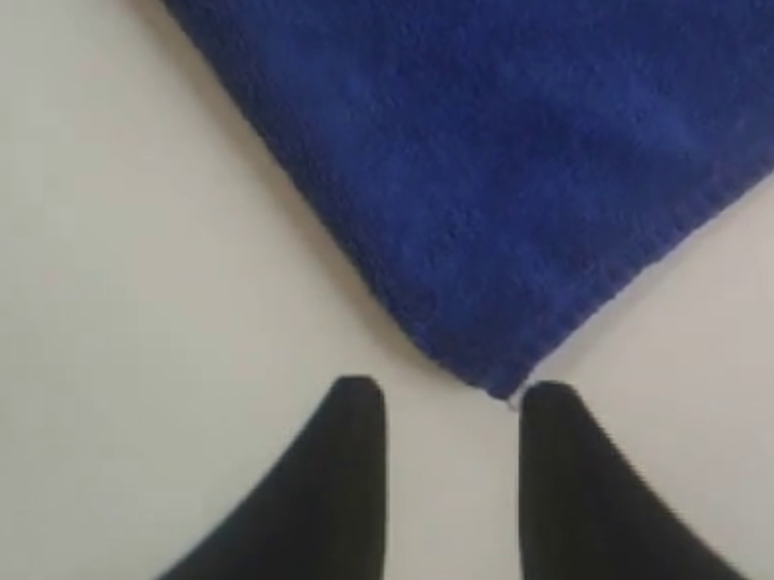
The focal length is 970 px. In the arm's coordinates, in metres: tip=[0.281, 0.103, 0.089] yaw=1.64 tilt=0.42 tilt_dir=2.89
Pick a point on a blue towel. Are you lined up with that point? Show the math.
Blue towel: pixel (523, 8)
Spot straight below the gripper: (386, 367)
Error right in the image ~ 0.027 m
Error up in the image ~ 0.075 m
Image right, in the arm's axes = (cos(yaw), sin(yaw)) = (cos(1.64), sin(1.64)) = (-0.069, 0.998)
Image up, in the arm's axes = (-sin(yaw), cos(yaw)) = (-0.998, -0.069)
Move = error right * image right + error up * image up = 0.027 * (-0.069, 0.998) + 0.075 * (-0.998, -0.069) = (-0.077, 0.022) m
Goal = tip + move = (0.281, 0.103) + (-0.077, 0.022) = (0.204, 0.125) m
Length of the move = sqrt((-0.077)**2 + 0.022**2) = 0.080 m
Lined up (within 0.02 m)? 0.080 >= 0.02, so no
